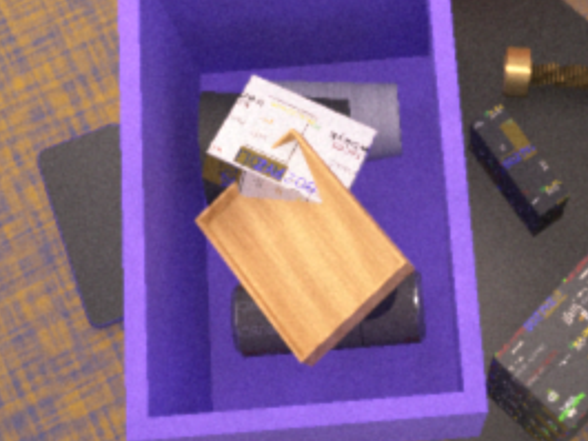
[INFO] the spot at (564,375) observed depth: 30 inches
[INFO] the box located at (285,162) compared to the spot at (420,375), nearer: the box located at (285,162)
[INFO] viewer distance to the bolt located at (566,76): 39 inches
